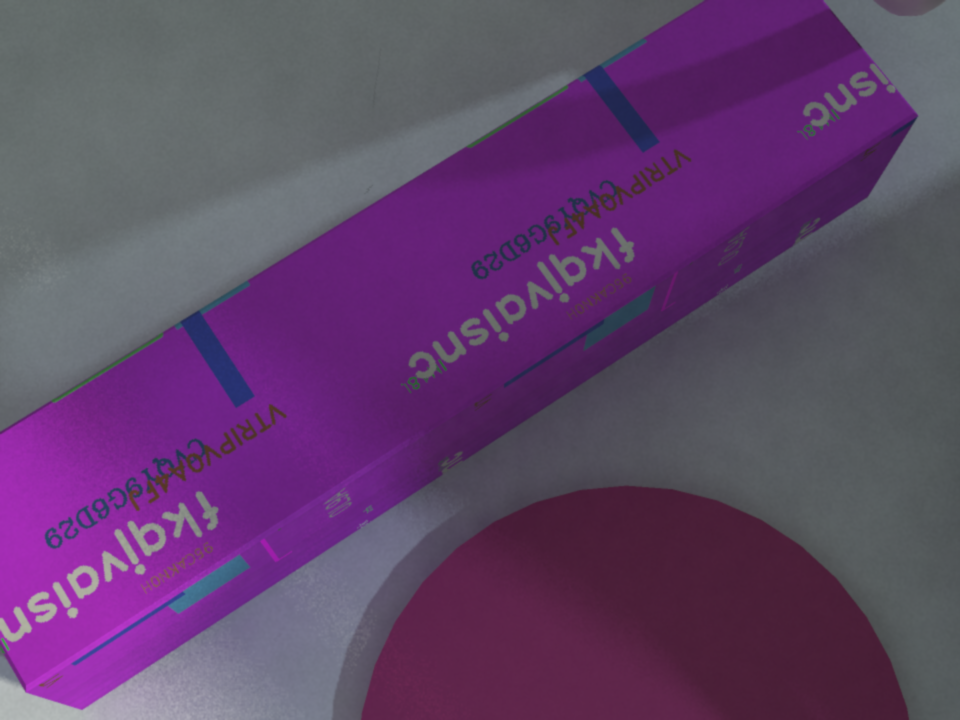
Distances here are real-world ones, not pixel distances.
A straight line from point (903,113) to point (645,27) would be 71 mm long.
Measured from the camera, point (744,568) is 297 mm away.
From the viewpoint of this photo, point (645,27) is 335 mm away.
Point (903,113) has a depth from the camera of 285 mm.
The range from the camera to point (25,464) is 265 mm.
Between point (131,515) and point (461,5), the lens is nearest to point (131,515).
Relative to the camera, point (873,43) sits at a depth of 334 mm.
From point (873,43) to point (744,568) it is 120 mm.
